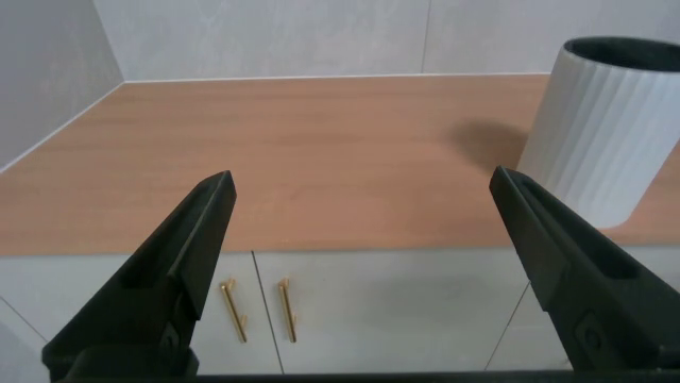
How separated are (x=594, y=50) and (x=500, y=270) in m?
0.299

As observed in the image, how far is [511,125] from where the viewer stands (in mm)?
666

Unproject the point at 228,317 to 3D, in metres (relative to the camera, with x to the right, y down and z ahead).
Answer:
(-0.176, 0.193, 0.551)

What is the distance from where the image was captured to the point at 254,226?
45.8cm

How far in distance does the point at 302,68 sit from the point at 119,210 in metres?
0.570

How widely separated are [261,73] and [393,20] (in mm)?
354

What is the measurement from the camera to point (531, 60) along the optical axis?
34.10 inches

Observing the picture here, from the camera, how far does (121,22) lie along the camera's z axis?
81.8 centimetres

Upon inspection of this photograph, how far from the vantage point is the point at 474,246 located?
42.7 centimetres

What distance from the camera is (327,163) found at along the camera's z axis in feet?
1.873

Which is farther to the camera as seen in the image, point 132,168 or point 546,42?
point 546,42

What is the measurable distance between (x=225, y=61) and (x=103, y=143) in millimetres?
369

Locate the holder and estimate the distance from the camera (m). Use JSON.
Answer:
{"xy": [606, 128], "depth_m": 0.358}

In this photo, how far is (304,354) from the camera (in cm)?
65.7

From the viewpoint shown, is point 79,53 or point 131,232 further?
point 79,53

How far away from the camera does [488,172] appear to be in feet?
1.724

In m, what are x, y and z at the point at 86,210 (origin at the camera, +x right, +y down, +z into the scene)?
(-0.366, 0.018, 0.495)

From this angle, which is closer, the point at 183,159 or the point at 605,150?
the point at 605,150
